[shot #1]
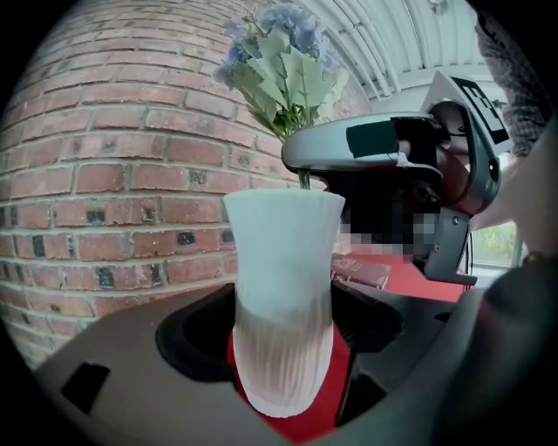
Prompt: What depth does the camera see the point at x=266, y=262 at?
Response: 0.077 metres

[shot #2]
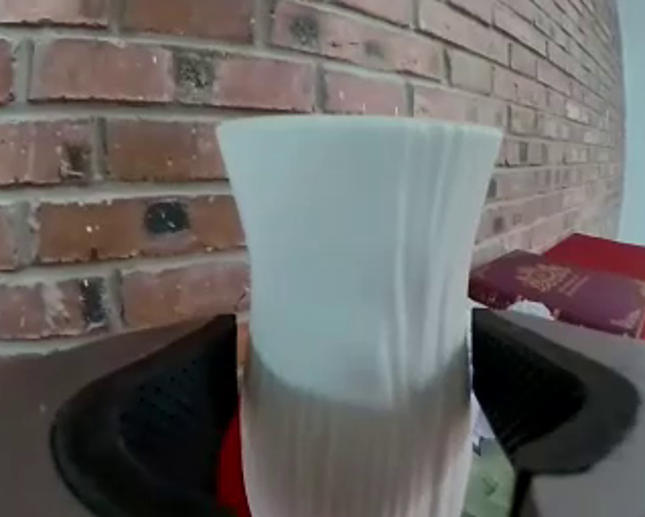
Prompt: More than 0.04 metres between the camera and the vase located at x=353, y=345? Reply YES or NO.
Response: YES

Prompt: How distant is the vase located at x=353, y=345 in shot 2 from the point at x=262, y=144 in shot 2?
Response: 0.056 metres

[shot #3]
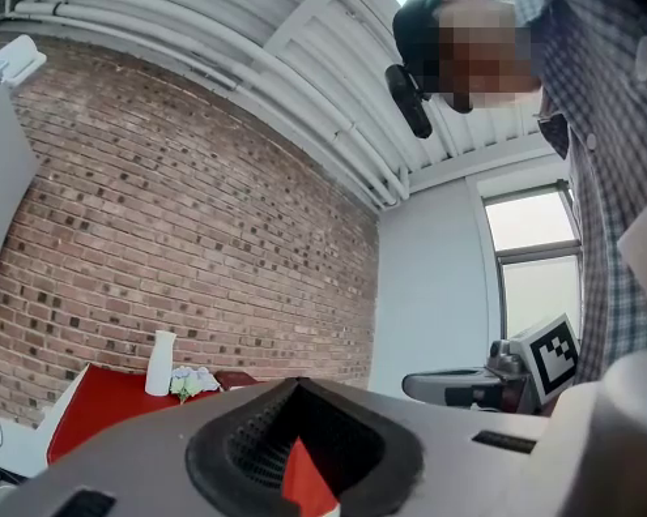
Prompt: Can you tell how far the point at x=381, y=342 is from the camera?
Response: 1.879 metres

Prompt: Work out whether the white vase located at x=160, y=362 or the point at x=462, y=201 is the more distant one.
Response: the point at x=462, y=201

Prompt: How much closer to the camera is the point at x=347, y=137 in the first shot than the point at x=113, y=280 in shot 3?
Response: 0.492 metres

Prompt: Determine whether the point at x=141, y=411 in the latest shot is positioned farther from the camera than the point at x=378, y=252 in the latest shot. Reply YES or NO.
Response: NO

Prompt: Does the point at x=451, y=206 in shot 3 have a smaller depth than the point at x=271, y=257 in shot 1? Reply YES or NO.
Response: NO

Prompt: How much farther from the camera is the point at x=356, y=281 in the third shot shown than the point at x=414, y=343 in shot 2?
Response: 1.734 metres

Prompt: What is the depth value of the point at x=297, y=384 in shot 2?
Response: 0.091 metres

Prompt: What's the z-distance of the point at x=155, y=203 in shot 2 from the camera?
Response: 0.222 metres

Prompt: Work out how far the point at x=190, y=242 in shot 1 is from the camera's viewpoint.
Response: 0.220 metres

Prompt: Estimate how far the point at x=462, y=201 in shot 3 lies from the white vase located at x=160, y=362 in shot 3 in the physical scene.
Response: 2.592 metres

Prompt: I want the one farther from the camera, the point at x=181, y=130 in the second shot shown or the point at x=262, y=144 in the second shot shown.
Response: the point at x=181, y=130 in the second shot shown

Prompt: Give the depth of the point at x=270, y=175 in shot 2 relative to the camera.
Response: 0.070 metres

